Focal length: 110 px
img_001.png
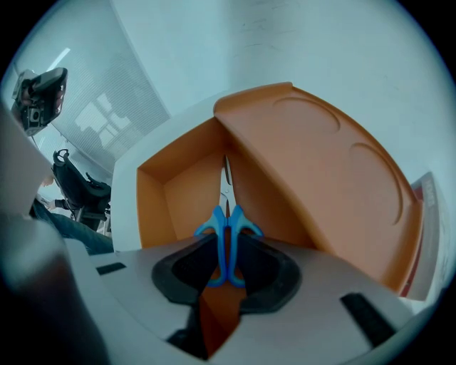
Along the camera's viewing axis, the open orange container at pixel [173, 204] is 14.4 cm out.
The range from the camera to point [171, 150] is 13.3 cm.
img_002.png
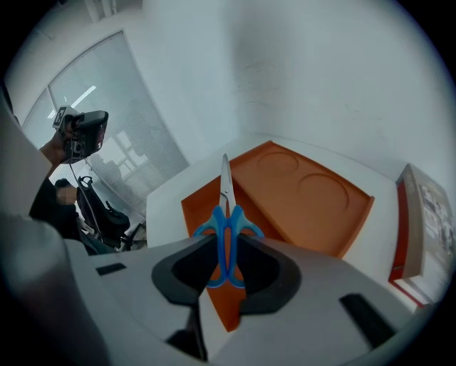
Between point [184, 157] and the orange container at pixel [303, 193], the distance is 144.6 cm.
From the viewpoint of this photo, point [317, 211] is 11.4 cm away.
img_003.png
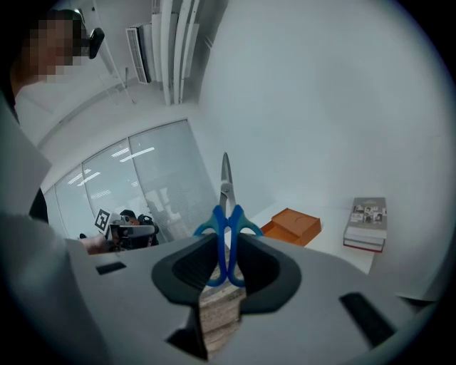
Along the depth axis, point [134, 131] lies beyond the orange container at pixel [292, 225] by 85.0 cm.
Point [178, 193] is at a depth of 154.8 cm.
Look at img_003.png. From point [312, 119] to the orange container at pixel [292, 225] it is 55.5 cm.
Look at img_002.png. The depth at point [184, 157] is 135.9 cm.
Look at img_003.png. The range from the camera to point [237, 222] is 10.5 cm.
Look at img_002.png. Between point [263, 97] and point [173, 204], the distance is 50.1 cm.
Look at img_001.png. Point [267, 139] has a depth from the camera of 8.3 cm.
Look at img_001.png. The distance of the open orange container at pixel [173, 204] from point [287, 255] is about 14.7 cm.
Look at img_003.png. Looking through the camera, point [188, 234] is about 157.5 cm away.
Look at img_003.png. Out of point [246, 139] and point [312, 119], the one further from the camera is point [246, 139].
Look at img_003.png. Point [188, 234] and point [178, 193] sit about 69.1 cm from each other.
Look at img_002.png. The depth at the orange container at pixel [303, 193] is 13.8 cm.
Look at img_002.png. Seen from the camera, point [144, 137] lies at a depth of 96.8 cm.
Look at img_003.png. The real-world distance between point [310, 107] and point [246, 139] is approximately 62.5 cm.
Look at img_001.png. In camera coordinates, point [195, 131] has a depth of 13.4 cm.
